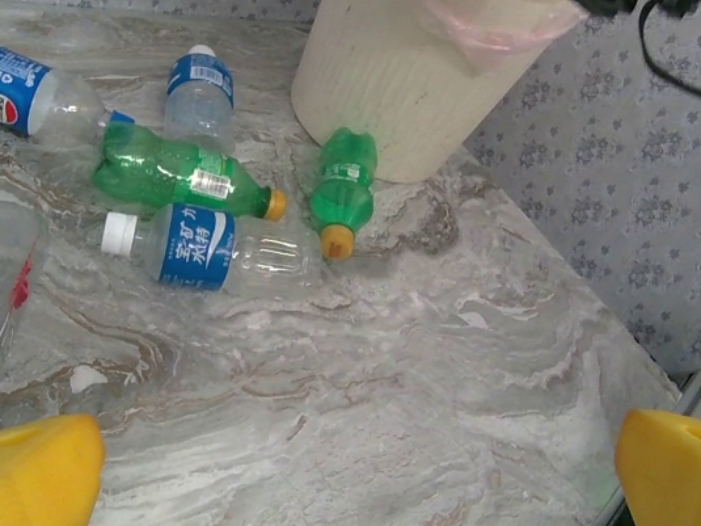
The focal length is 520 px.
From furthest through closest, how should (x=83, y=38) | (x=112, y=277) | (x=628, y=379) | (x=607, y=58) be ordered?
(x=607, y=58), (x=628, y=379), (x=83, y=38), (x=112, y=277)

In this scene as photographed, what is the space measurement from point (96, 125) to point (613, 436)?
574 mm

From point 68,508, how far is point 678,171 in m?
0.736

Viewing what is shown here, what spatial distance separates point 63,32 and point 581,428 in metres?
0.664

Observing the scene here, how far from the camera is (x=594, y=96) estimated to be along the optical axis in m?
0.688

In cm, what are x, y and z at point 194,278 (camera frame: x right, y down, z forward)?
(-11.4, 1.1, 37.6)

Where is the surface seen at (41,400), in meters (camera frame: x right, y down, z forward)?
(-0.191, 0.085, 0.317)

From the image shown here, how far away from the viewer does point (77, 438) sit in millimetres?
88

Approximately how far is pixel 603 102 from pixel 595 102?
0.034 feet

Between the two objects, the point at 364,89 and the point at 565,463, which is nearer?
the point at 565,463

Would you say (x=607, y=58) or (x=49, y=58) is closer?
(x=49, y=58)

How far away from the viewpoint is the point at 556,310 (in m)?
0.609

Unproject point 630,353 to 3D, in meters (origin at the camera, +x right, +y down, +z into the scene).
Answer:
(0.341, 0.110, 0.625)

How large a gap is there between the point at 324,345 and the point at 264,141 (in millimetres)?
251

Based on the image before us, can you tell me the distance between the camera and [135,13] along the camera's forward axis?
60.6cm

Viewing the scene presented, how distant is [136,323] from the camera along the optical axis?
14.72 inches

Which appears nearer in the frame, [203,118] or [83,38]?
[203,118]

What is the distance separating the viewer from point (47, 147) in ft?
1.409

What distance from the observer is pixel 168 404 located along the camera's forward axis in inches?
13.76

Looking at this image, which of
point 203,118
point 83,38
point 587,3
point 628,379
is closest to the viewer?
point 587,3

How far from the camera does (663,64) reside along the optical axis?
62.1cm

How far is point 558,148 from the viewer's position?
0.741 metres

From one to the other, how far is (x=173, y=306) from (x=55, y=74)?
0.212 metres
